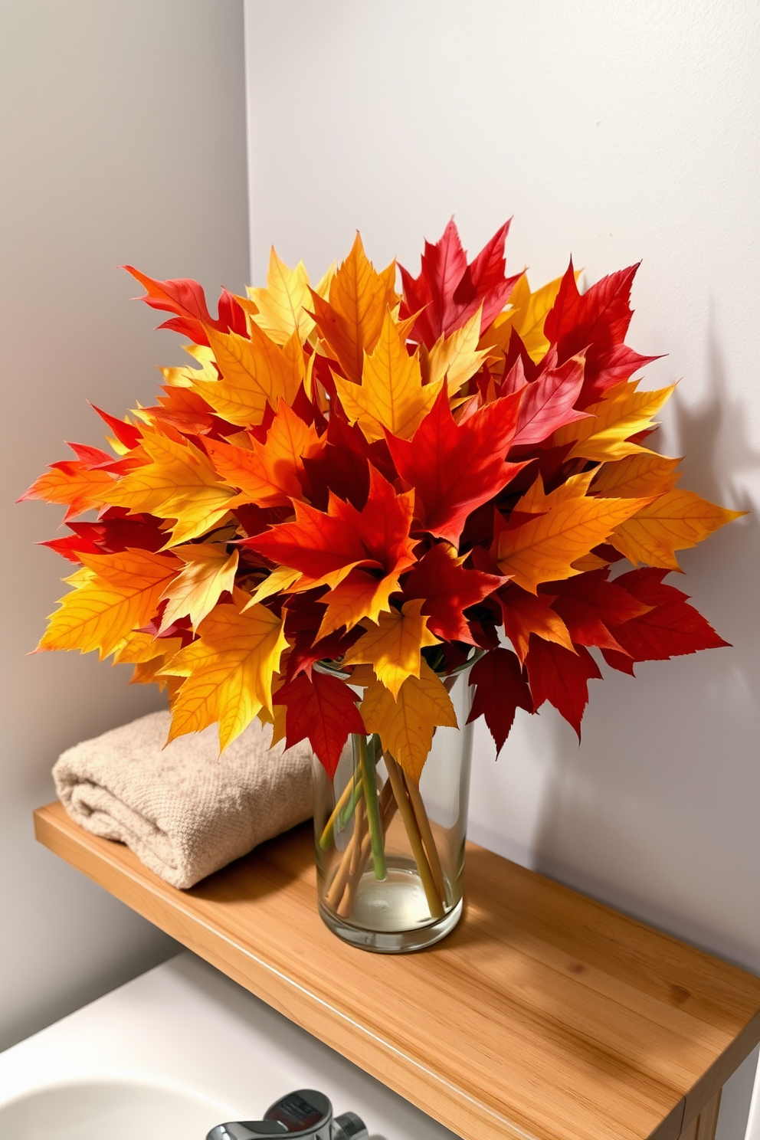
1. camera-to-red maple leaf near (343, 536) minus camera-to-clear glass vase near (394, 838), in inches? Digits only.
-6.5
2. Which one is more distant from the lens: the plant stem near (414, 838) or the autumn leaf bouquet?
plant stem
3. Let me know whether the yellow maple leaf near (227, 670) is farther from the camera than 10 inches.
yes
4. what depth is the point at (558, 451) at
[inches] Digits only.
33.0
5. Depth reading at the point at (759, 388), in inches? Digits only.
34.8
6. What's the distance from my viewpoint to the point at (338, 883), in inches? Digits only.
38.4
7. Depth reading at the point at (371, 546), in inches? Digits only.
31.3
